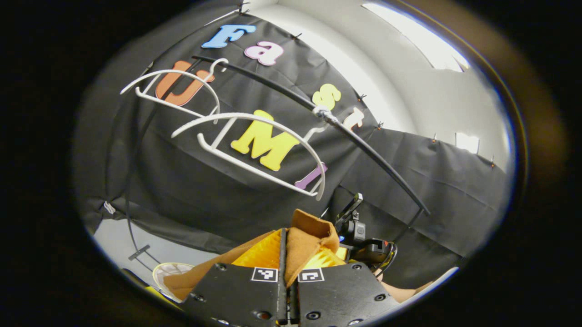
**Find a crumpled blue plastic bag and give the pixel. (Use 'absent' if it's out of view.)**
absent

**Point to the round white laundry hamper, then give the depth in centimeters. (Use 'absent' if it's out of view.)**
absent

**Tell me how far it is between the black rail at [363, 145] and point [200, 227]. (Use 'absent' if it's out of view.)**
108.1 cm

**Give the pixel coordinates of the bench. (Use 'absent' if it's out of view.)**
absent

